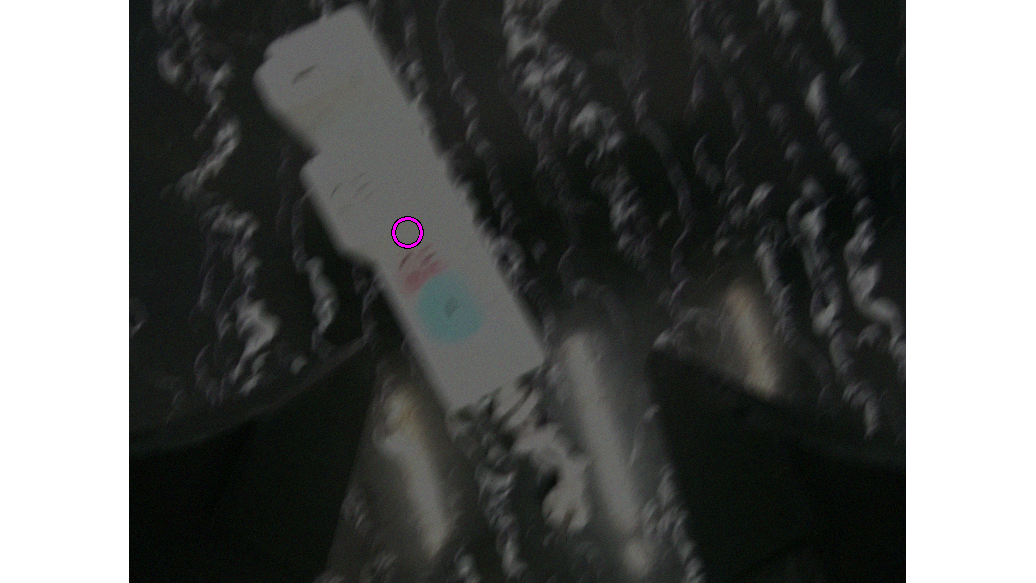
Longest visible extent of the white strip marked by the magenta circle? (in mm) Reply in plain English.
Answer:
My estimate is 310mm.
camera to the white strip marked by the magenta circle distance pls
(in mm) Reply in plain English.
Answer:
The white strip marked by the magenta circle sits about 295mm away.
